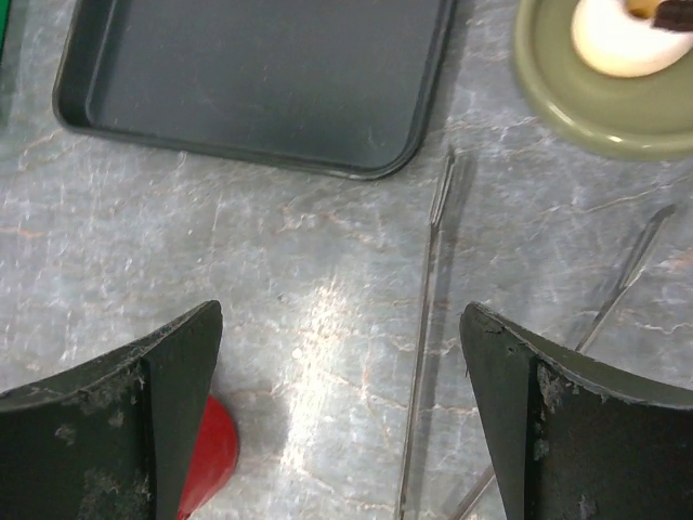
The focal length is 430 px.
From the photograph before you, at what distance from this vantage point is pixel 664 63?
0.244 meters

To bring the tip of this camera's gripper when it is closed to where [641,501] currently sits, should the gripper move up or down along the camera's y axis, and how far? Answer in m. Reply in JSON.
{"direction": "down", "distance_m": 0.019}

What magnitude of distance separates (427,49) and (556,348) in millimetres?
270

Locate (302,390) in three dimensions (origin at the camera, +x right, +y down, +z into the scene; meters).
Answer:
(-0.030, 0.093, 0.307)

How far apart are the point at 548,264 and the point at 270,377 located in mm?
209

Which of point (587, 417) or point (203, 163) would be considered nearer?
point (587, 417)

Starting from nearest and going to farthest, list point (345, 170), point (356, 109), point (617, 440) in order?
point (617, 440), point (345, 170), point (356, 109)

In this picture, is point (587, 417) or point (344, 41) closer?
point (587, 417)

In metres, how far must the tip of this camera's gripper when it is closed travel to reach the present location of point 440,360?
0.154

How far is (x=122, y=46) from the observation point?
15.58 inches

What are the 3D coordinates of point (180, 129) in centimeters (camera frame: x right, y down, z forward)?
(-14.2, -11.4, 36.5)

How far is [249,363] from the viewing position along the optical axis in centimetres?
32.2

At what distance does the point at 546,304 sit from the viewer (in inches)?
10.45

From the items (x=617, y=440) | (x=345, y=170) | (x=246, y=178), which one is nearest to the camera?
(x=617, y=440)

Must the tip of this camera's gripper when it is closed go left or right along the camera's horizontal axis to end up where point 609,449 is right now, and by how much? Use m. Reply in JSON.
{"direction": "right", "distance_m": 0.045}

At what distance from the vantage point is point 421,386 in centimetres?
28.3

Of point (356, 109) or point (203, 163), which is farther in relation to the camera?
point (203, 163)

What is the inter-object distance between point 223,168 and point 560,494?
1.065 feet

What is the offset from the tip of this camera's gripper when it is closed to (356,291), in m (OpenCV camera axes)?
(0.011, 0.004, 0.154)

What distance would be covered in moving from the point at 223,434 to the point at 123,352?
0.751 ft

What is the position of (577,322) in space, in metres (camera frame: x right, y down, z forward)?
(0.143, 0.037, 0.259)

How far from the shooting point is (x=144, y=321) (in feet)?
1.165

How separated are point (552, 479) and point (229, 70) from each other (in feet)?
1.206

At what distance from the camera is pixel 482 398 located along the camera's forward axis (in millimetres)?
127

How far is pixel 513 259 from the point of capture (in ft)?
0.898

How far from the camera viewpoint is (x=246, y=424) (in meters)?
0.317

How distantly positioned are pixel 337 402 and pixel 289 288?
8.9 cm
